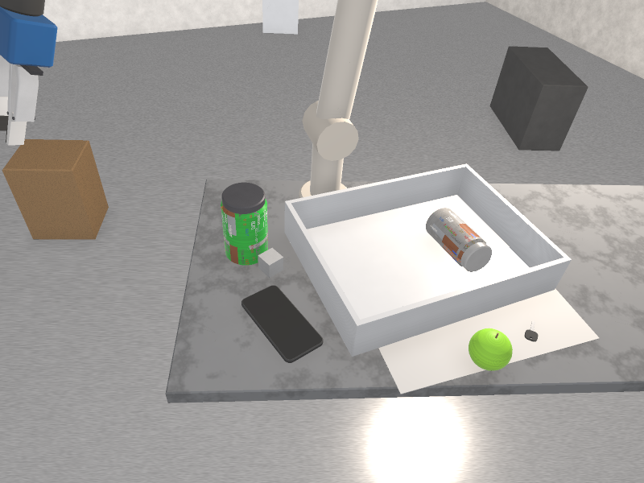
1. I'm trying to figure out how much farther back the surface at 39,334 is than the phone at 282,324. Any idea? No need to be exact. Tell me briefly.
29 inches more distance.
2. which is nearer, the surface at 394,208 or the cube at 270,262
Tell me briefly.
The cube at 270,262 is the nearer one.
3. The jar at 244,222 and the phone at 282,324: distance? No need to be exact. Tell me briefly.
About 7 inches.
4. What depth would a depth sensor at the camera report for the jar at 244,222? No need to be exact. Tell me briefly.
Approximately 31 inches.
